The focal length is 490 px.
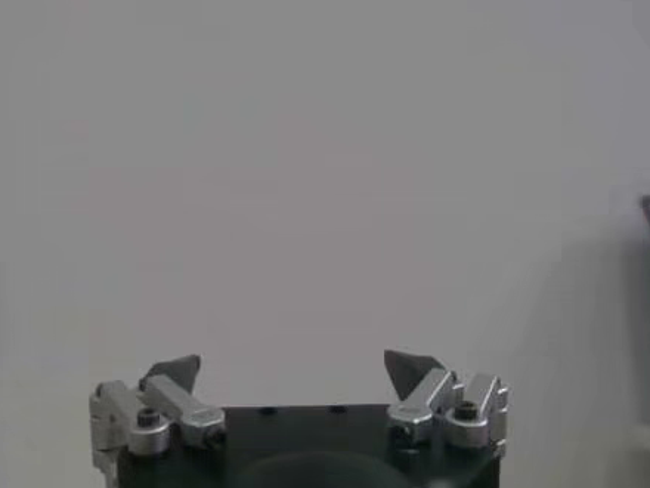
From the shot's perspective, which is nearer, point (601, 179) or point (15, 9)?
point (15, 9)

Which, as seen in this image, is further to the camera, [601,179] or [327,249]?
[601,179]

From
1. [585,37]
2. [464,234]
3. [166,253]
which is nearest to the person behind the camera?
[166,253]

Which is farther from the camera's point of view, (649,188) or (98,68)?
(649,188)

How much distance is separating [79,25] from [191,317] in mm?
358

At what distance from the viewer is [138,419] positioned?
0.469ft

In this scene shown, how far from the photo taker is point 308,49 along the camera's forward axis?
1.972 feet

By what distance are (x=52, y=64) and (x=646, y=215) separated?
0.708 metres

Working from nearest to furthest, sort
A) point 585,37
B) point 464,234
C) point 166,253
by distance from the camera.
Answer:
1. point 166,253
2. point 464,234
3. point 585,37

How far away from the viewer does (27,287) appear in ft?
1.572

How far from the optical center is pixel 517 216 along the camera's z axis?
2.009 feet

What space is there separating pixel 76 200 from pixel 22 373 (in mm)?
188

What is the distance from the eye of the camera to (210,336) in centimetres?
50.8

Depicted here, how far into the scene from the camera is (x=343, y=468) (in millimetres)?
121

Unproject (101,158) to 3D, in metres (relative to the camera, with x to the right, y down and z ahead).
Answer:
(-0.249, -0.094, 0.522)

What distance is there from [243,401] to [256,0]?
47.1cm

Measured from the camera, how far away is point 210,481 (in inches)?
4.94

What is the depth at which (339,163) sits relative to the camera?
0.580 m

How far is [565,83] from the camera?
66.9 cm

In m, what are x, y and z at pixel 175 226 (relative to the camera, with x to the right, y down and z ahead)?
(-0.166, -0.019, 0.525)

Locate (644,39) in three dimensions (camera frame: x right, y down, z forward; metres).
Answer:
(0.434, -0.279, 0.710)

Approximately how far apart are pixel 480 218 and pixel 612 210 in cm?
17.7

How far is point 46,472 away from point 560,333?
0.578m
